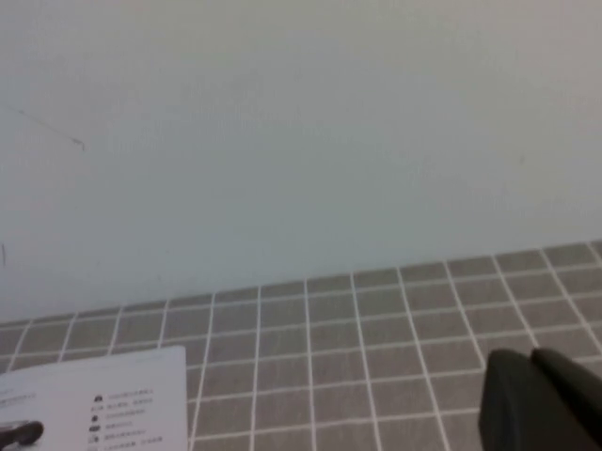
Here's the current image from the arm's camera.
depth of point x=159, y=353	53.3 cm
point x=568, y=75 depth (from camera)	48.8 cm
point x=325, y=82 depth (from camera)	47.7 cm
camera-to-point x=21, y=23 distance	43.9 cm
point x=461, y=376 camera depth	46.9 cm
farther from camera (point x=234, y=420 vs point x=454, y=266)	point x=454, y=266
